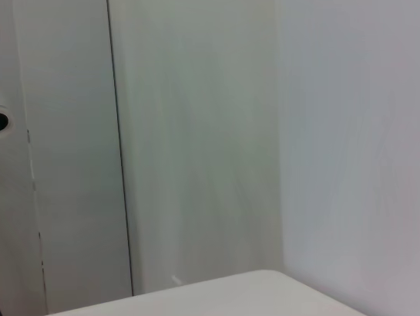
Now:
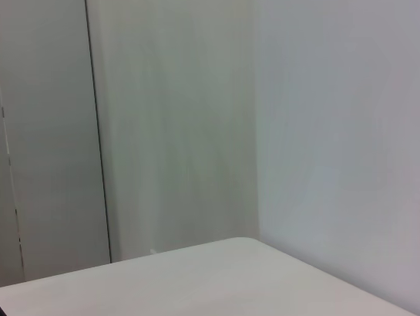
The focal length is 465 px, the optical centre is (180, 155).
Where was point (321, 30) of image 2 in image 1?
[343, 62]
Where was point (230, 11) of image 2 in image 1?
[250, 40]
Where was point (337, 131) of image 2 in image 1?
[360, 163]
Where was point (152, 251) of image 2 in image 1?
[173, 277]
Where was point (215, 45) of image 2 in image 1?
[236, 73]
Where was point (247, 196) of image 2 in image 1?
[270, 224]
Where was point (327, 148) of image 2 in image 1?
[350, 180]
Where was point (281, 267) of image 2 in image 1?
[305, 301]
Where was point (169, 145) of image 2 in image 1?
[190, 171]
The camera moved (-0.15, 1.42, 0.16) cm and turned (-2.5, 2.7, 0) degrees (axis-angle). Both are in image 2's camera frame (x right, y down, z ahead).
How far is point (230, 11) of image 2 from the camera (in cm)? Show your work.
In image 1: (250, 40)
Lens distortion: small
Without the rotation = (250, 40) rotated by (2.5, -2.7, 0) degrees = (228, 19)
Shift in y = 19 − 11 = 8 px, too small to triangulate
Estimated depth ≈ 89.5 cm
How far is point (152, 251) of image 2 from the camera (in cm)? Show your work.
In image 1: (173, 277)
Lens distortion: small
Without the rotation = (173, 277) rotated by (2.5, -2.7, 0) degrees = (151, 256)
Shift in y = 256 − 251 = 5 px, too small to triangulate
Estimated depth ≈ 136.0 cm
